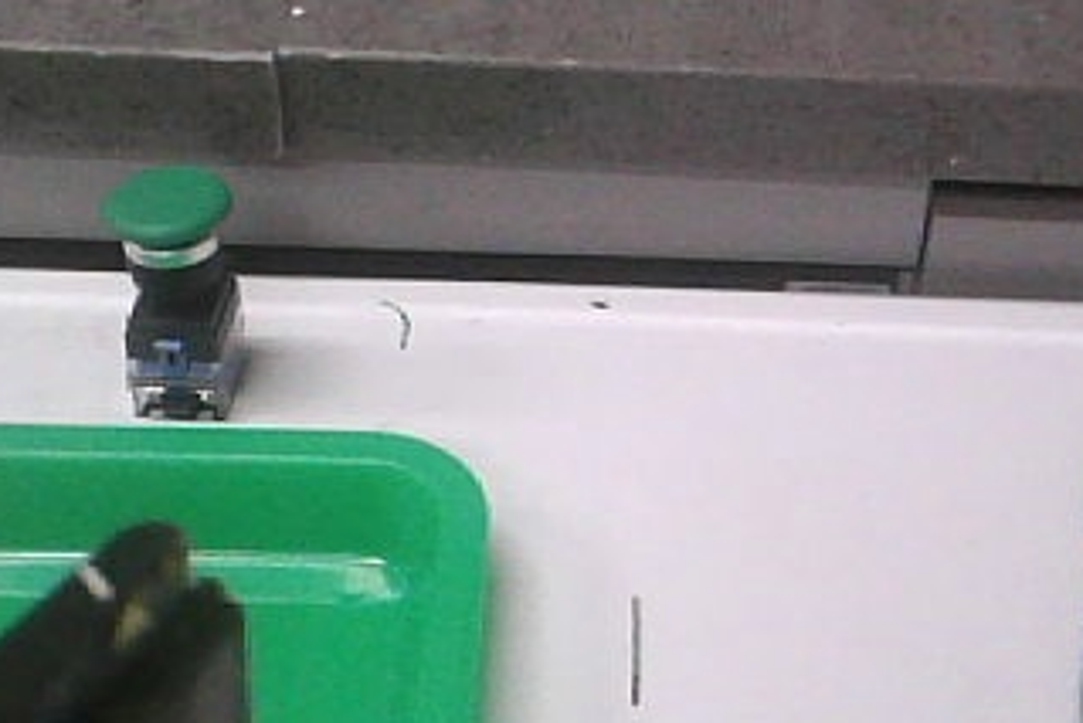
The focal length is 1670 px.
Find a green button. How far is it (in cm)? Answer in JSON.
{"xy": [168, 205], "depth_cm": 51.0}
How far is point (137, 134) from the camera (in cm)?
56.3
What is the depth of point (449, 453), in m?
0.53
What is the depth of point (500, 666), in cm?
46.0
